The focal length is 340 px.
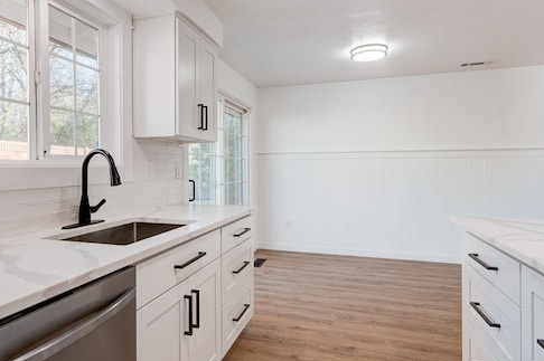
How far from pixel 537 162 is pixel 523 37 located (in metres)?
1.67

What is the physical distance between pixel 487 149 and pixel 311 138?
2097mm

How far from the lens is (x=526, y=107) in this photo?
4.12 metres

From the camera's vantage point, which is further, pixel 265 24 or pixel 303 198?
pixel 303 198

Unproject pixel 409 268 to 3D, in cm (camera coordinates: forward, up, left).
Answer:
(408, -102, -158)

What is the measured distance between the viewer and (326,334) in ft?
8.13

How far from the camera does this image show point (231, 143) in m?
4.25

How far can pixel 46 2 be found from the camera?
1559 millimetres

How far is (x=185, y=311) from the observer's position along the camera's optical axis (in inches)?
58.3

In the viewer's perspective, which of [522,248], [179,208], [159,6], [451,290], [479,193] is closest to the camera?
[522,248]

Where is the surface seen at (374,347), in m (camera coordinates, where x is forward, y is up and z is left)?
(2.33, -1.09, -0.67)

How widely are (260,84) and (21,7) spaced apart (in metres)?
3.35

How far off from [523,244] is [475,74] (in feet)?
11.9

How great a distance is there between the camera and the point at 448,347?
92.5 inches

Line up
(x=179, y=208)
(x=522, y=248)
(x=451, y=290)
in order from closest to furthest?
(x=522, y=248), (x=179, y=208), (x=451, y=290)

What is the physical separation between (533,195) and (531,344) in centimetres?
371

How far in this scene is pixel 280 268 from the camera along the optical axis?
401 centimetres

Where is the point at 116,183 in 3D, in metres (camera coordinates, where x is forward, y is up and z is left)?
(1.53, -0.01, 0.73)

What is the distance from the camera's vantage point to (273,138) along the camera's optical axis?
15.9 ft

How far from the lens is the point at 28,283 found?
2.63ft

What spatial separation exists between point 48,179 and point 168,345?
0.92 m

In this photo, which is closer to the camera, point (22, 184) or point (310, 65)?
point (22, 184)

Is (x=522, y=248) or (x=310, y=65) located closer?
(x=522, y=248)
